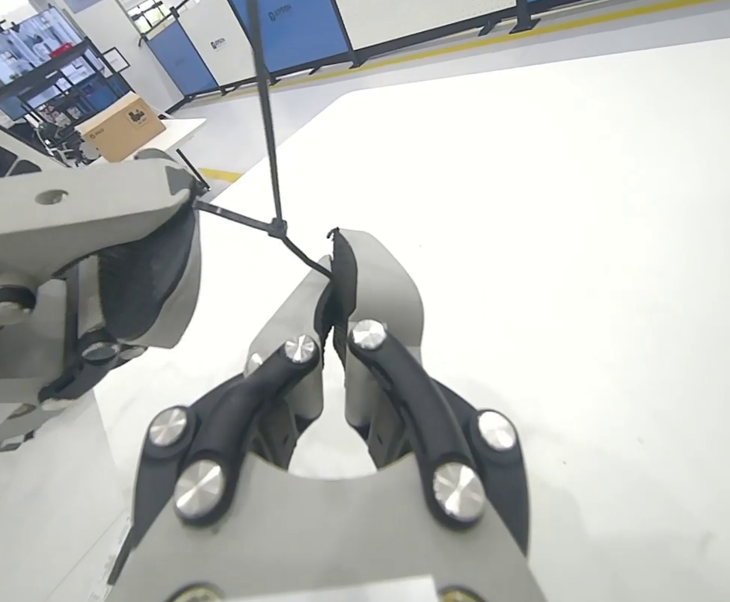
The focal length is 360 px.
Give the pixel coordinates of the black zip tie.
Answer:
(262, 105)

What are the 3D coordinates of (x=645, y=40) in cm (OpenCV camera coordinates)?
(116.8, -109.3, 135.3)

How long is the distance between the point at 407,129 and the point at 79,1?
16.398ft

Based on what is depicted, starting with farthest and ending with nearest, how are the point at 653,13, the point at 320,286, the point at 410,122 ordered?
the point at 653,13
the point at 410,122
the point at 320,286

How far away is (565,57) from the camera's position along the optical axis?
59.25 inches

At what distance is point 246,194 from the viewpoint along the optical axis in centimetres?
46.7

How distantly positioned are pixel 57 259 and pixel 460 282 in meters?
0.224

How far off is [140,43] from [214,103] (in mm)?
1167

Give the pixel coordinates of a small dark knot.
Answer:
(277, 228)

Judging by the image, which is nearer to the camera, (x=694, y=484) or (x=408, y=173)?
(x=694, y=484)

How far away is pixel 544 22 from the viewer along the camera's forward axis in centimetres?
175.0

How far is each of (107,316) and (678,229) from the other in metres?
0.290

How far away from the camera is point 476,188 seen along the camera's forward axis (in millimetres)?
299

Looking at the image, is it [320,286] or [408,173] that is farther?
[408,173]

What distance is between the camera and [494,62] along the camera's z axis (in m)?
1.755

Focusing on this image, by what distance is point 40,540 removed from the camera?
114.4 centimetres

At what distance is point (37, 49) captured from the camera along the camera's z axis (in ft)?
9.686

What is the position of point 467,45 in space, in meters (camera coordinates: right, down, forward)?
(0.662, -1.633, 1.993)

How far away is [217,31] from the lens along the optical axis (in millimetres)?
3194
